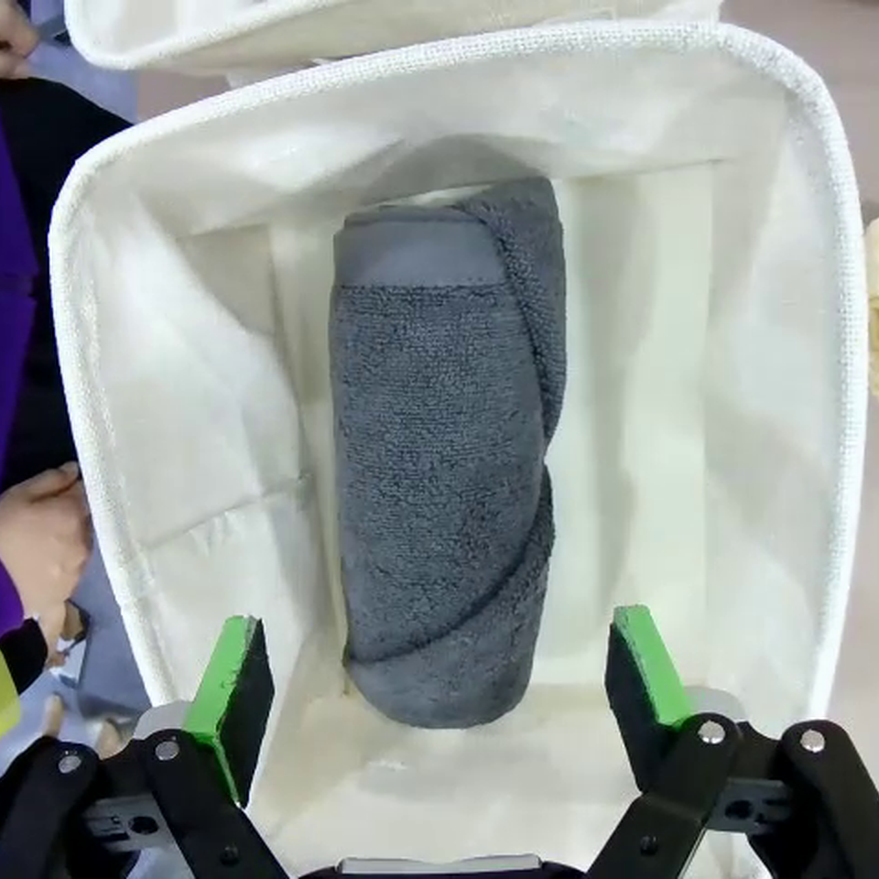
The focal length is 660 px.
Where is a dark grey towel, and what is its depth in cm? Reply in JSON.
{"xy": [440, 458], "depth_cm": 22.9}
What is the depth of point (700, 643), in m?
0.287
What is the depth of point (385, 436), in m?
0.231
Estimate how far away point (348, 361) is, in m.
0.231
